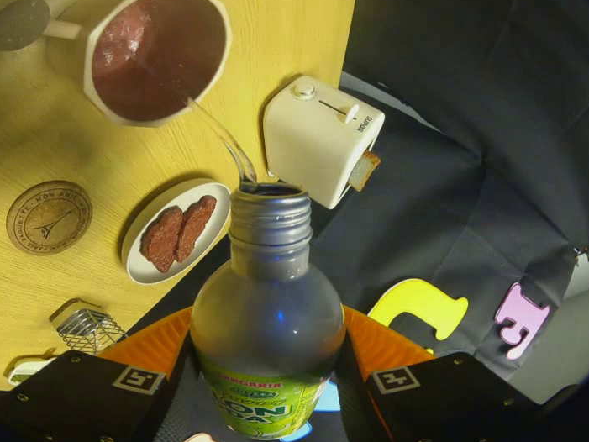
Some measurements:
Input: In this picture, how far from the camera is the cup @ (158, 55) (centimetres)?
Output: Somewhere near 13.8 cm.
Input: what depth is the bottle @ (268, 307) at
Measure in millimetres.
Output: It's roughly 92 mm from the lens.
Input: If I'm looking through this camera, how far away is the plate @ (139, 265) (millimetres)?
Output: Approximately 349 mm.
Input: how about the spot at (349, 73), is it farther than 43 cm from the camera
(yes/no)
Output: Yes.
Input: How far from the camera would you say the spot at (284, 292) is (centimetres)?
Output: 9.6 cm, roughly.
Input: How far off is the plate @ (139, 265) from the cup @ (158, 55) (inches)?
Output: Approximately 12.7 in.
